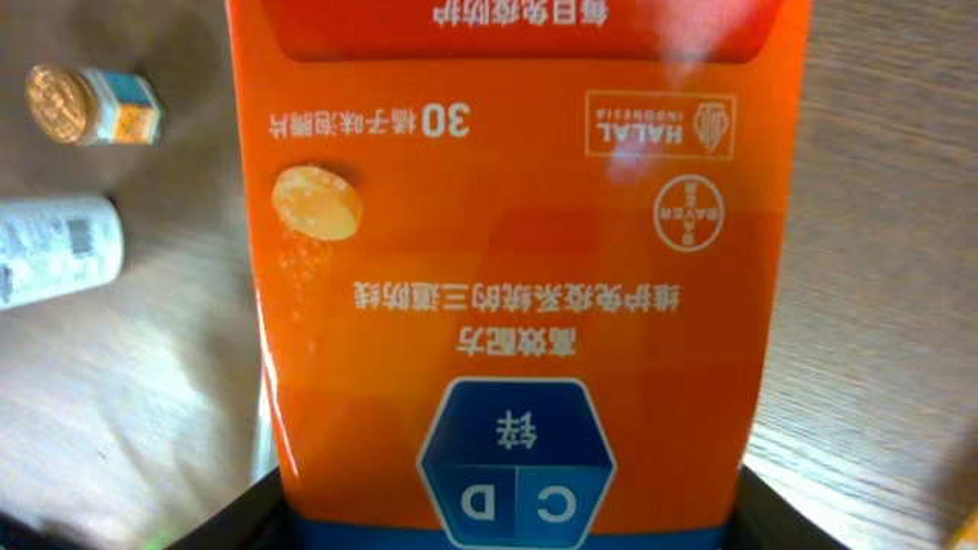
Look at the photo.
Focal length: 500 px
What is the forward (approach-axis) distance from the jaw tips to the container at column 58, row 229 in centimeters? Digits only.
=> 22.0
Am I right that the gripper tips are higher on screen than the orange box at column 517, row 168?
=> no
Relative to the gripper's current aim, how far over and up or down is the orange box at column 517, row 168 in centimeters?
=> 0.4 right / 5.9 up
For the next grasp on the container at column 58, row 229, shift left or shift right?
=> left
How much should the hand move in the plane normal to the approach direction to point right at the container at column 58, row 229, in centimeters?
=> 27.1 left / 3.3 down
